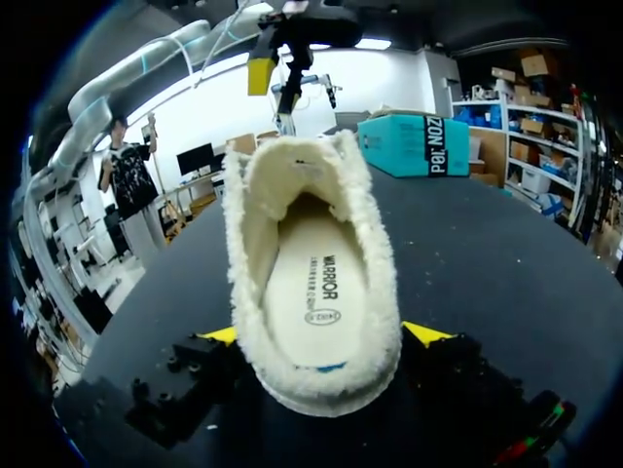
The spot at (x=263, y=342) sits 2.6 in from the camera.
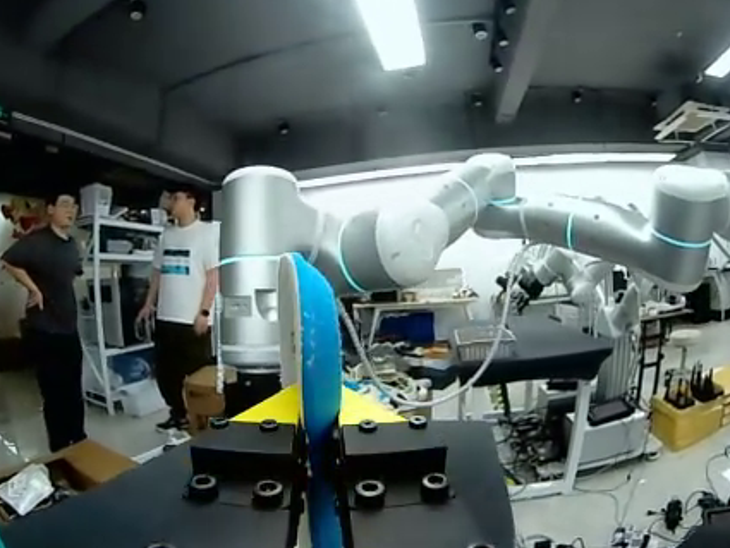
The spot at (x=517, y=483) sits 59.8 in from the camera.
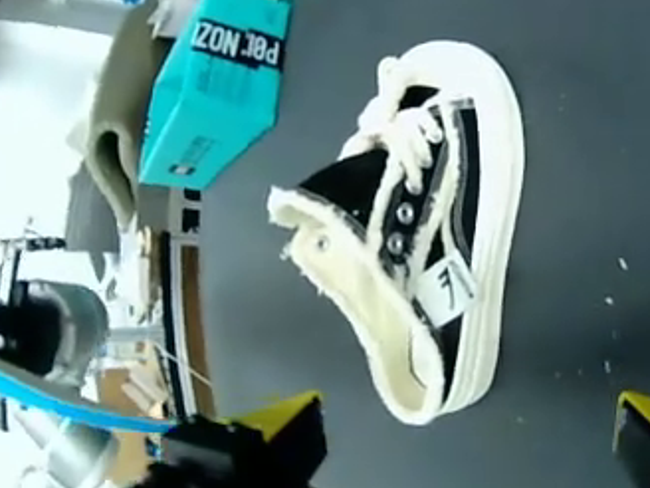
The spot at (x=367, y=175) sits 8.9 in from the camera.
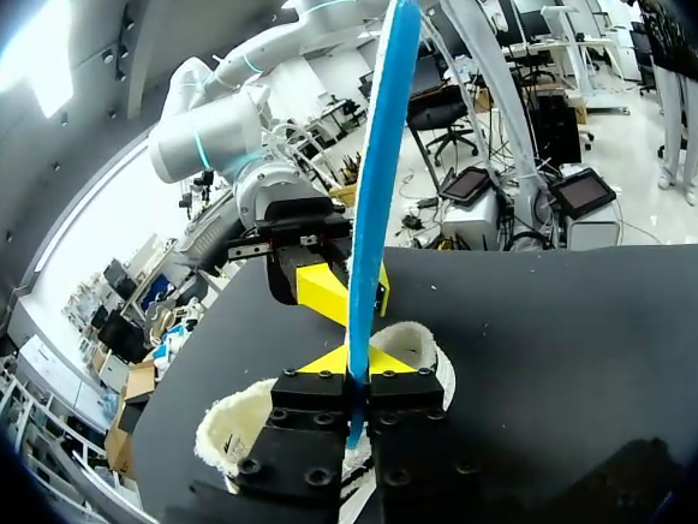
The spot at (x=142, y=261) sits 129.6 in from the camera.
